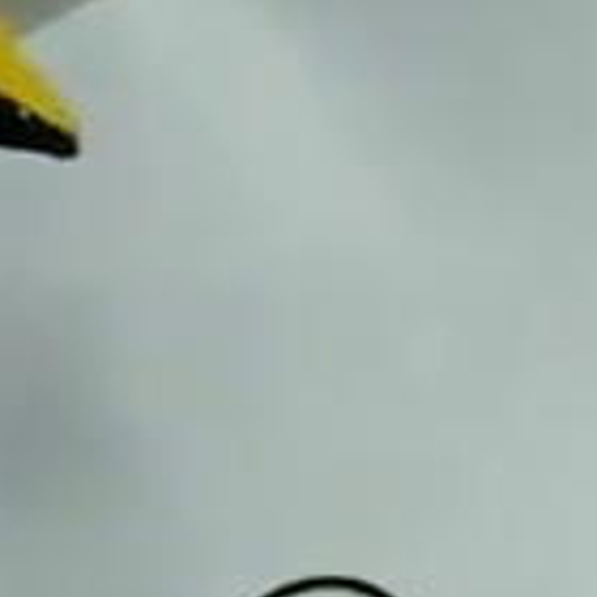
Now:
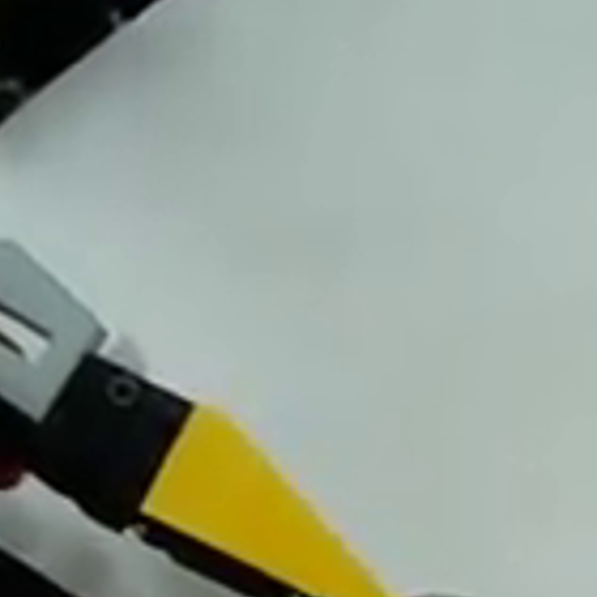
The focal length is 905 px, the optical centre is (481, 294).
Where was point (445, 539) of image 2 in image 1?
out of view
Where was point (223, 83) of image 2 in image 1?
out of view
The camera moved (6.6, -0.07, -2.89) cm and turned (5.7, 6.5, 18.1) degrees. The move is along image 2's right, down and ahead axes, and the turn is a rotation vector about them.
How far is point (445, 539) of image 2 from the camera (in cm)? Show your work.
Same point in image 1: out of view, so can't triangulate
Estimated depth ≈ 18.0 cm
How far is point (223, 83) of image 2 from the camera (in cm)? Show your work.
Same point in image 1: out of view, so can't triangulate
Estimated depth ≈ 41.6 cm
